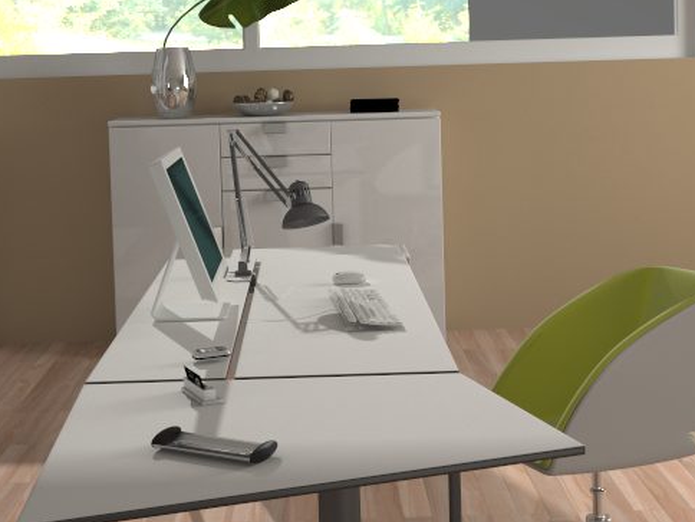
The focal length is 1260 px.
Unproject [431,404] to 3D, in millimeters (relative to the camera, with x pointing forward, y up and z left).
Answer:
(2501, -274, -162)

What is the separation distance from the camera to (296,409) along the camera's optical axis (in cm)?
249

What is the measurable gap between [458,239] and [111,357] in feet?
11.4

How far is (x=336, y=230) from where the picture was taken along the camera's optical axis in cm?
581

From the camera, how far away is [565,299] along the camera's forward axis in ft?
20.7

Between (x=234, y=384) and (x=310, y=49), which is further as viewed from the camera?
(x=310, y=49)

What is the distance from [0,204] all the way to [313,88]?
5.36 ft

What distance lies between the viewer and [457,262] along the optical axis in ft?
20.5

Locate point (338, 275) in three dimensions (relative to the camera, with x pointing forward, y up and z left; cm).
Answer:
(377, -4, 3)

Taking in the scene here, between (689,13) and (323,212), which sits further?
(689,13)

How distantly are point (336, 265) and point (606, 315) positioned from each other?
109 cm

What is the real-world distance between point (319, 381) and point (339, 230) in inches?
123

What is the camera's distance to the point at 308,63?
243 inches

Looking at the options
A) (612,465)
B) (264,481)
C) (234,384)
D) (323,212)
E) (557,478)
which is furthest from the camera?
(557,478)

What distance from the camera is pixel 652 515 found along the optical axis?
384cm

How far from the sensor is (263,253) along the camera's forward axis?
4.50 metres

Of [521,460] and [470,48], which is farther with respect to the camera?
[470,48]

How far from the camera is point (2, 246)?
618cm

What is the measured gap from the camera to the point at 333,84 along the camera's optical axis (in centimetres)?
609

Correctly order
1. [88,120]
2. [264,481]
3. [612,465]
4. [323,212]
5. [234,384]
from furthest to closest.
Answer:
[88,120] > [323,212] > [612,465] > [234,384] > [264,481]

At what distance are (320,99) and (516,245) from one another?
119 cm

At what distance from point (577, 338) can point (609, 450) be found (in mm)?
390

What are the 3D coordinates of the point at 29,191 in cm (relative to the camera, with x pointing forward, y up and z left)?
(614, 34, 155)
